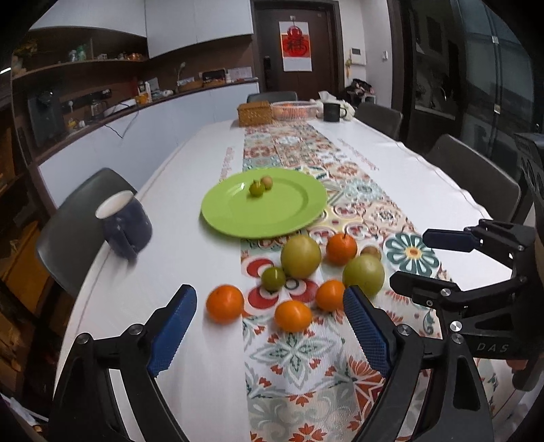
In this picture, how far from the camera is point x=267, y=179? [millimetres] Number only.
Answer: 395
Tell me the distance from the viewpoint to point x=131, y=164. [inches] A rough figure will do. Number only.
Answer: 43
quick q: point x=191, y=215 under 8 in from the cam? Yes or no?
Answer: no
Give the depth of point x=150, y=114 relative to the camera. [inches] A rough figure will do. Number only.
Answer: 50
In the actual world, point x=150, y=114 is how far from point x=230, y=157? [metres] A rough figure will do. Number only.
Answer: 1.29
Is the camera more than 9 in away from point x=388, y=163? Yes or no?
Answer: yes
